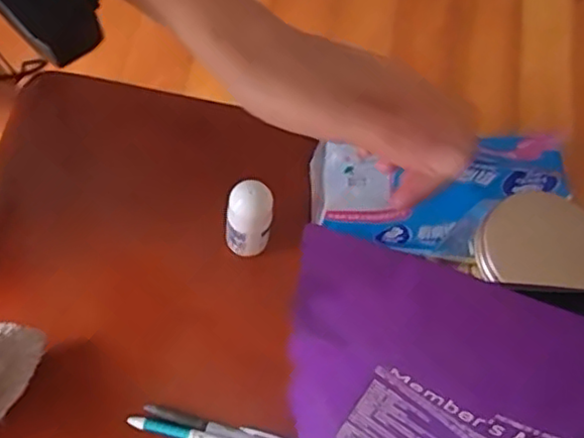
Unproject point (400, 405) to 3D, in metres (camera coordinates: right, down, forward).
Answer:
(0.061, 0.105, 0.370)

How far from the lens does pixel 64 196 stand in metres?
0.64

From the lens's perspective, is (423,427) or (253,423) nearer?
(423,427)

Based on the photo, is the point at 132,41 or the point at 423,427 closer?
the point at 423,427

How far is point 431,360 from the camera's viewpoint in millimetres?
306

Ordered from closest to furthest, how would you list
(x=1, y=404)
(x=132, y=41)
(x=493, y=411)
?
1. (x=493, y=411)
2. (x=1, y=404)
3. (x=132, y=41)

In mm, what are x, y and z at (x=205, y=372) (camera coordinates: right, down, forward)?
(-78, 137, 572)

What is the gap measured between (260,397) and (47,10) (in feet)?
1.25

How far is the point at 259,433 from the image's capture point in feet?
1.80

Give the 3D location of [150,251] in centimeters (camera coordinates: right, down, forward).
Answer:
(-13.8, 3.2, 62.4)

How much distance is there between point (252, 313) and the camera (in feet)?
1.97

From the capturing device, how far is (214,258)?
24.49 inches

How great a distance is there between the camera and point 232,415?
555 mm

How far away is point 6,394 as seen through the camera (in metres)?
0.53

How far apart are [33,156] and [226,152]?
20.0 centimetres

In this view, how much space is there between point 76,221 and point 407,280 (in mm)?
450

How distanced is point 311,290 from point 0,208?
440mm

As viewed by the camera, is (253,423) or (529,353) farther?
(253,423)

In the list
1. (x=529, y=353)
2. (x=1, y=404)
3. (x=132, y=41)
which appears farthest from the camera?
(x=132, y=41)

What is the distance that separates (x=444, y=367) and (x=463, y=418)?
1.35 inches

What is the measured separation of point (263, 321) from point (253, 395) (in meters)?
0.07

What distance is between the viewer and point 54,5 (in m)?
0.29

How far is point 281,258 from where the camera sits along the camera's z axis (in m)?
0.62
